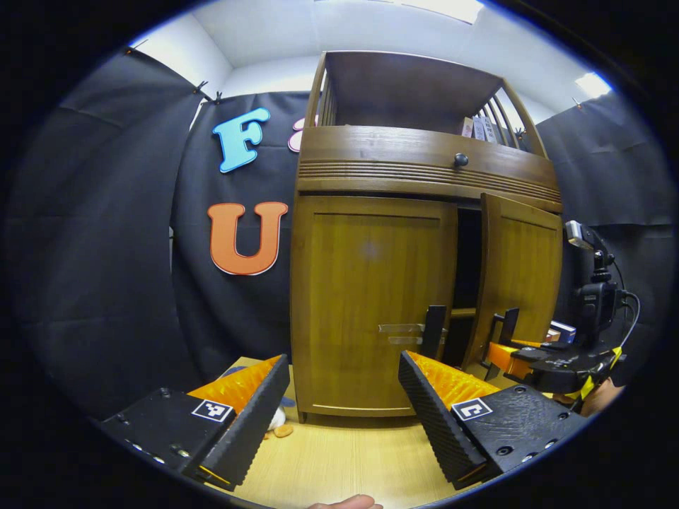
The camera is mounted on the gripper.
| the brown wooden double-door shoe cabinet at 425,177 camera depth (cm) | 32.1 |
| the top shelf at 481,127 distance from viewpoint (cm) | 48.6 |
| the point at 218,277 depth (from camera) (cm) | 72.3 |
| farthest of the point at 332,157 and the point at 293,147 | point at 293,147 |
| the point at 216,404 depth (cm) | 6.7 |
